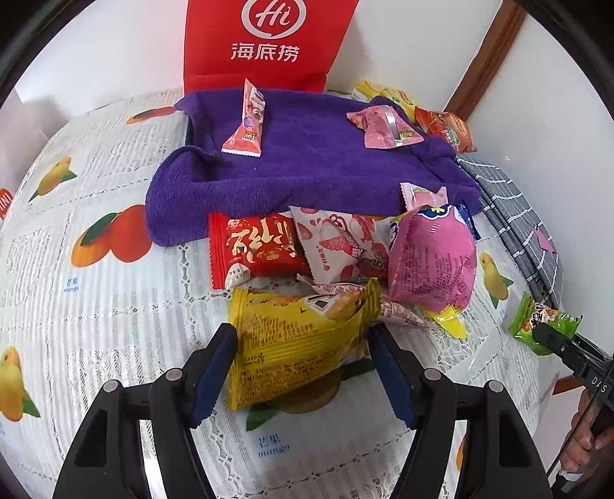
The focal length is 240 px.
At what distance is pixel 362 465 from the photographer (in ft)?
0.32

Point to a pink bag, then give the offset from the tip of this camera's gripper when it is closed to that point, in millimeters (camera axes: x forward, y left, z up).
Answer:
(434, 261), offset (-3, -80, 38)

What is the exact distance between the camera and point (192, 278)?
13.7cm

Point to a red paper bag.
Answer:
(265, 42)

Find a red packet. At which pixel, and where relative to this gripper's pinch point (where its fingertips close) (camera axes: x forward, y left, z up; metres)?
[257,250], offset (0.005, 0.026, 0.044)

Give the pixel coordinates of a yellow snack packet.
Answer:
[299, 338]

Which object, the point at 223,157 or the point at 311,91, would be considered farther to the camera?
the point at 311,91

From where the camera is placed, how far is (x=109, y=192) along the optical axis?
0.15 meters

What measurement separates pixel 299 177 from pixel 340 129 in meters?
0.18

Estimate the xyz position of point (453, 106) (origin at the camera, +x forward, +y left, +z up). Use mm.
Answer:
(470, -449, 477)

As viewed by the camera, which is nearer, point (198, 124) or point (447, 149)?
point (198, 124)

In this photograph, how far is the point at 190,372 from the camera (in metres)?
0.07

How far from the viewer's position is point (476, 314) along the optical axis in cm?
17.2

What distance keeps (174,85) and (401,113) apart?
16.11 inches

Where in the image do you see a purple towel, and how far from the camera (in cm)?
[315, 161], 22.2 cm

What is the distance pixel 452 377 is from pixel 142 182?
0.30 metres

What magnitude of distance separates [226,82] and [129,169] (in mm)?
197

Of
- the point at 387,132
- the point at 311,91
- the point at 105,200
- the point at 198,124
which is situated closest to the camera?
the point at 105,200

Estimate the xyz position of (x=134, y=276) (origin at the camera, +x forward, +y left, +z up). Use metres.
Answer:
(0.127, 0.111, -0.006)

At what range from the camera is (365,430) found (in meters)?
0.11

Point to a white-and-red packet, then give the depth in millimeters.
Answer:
[342, 242], 151 millimeters

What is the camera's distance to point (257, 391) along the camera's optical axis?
10.1 centimetres

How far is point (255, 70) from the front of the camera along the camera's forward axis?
24.5 cm
